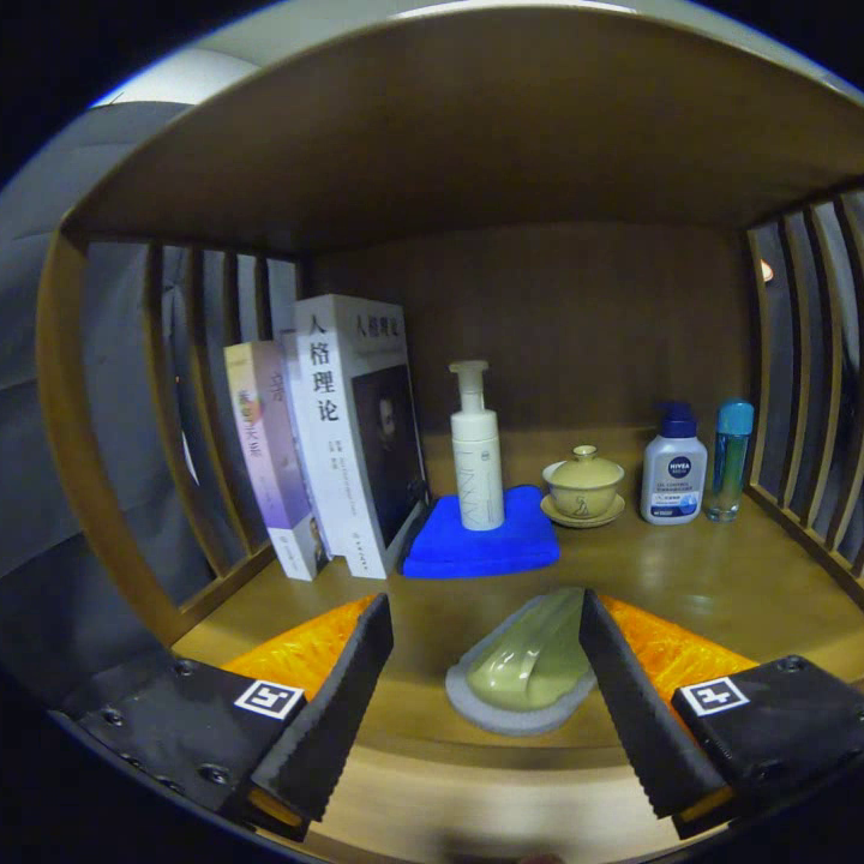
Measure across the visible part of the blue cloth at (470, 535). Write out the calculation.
True size ≈ 12.3 cm
Edges: (413, 543), (551, 524)
Size in pixels = √((551 − 413)² + (543 − 524)²) = 139 px
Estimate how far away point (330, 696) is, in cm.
6.9
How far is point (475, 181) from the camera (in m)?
0.241
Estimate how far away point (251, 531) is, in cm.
31.0
